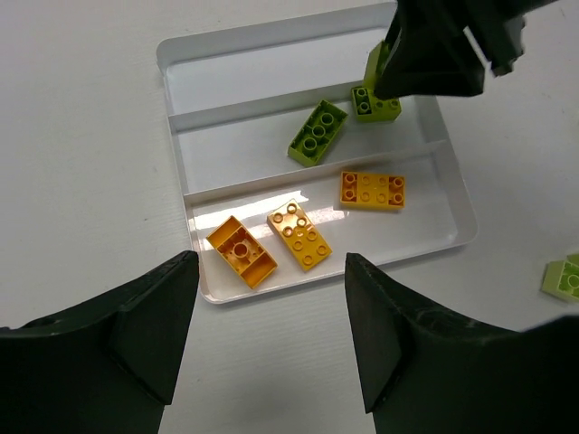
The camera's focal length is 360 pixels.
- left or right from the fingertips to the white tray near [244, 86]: Left.
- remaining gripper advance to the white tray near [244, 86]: 27.0 cm.
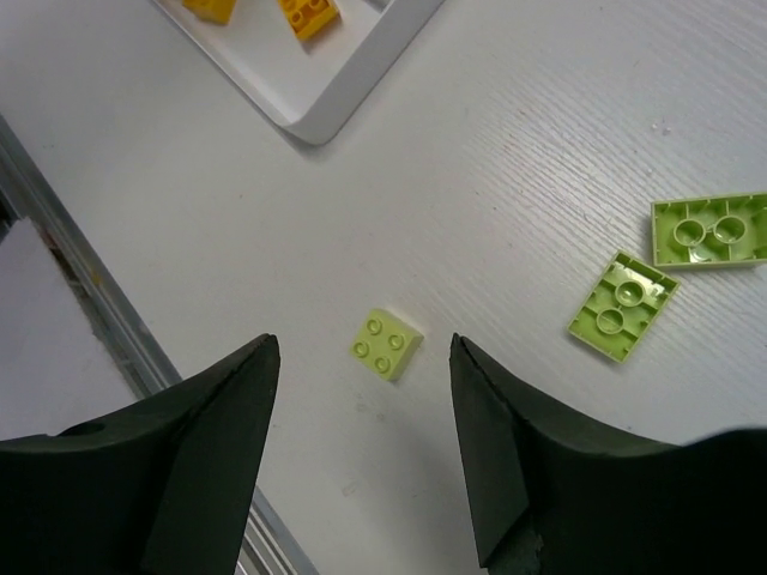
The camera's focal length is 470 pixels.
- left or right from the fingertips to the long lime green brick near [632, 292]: Right.
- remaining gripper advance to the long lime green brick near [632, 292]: 6.5 cm.
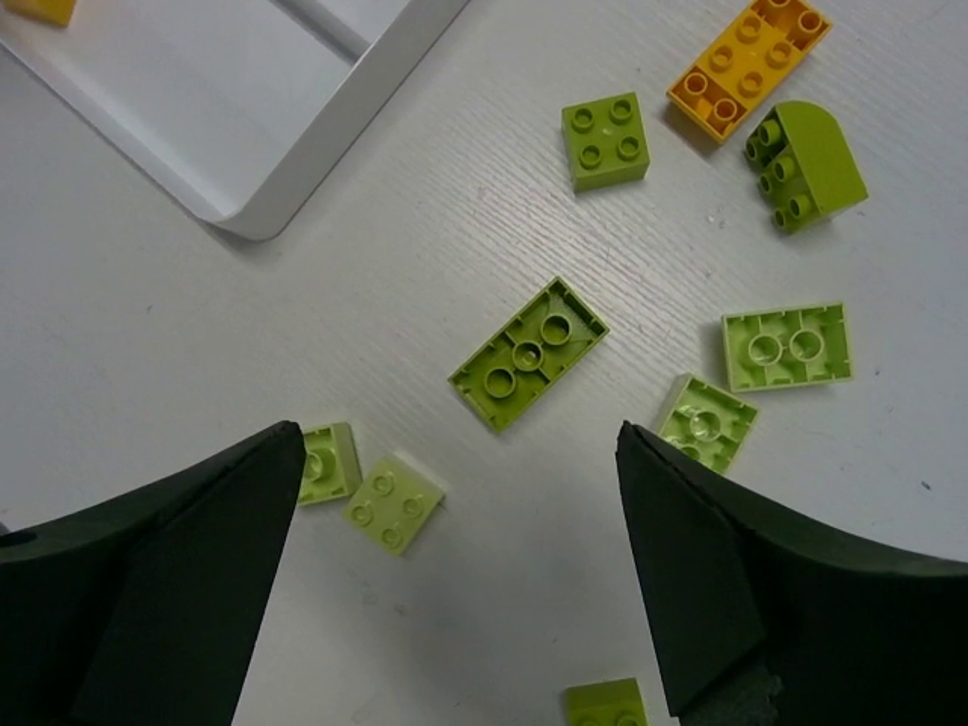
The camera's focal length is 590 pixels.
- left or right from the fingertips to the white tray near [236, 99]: Left.
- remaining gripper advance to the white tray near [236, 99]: 20.0 cm.
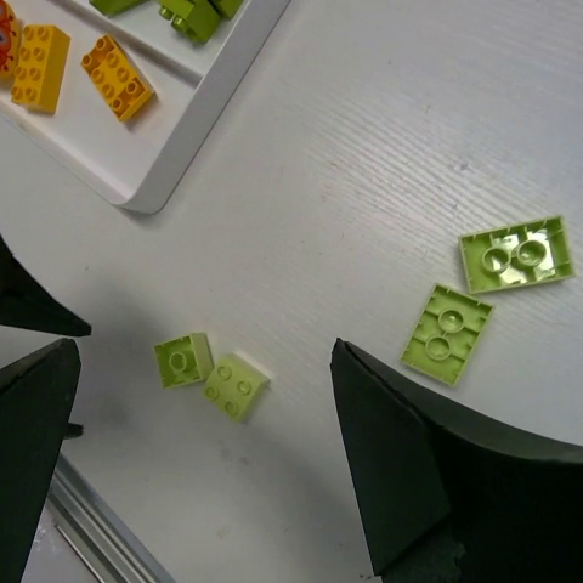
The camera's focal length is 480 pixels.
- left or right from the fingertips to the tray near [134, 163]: Left.
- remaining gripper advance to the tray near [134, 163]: 22.5 cm.
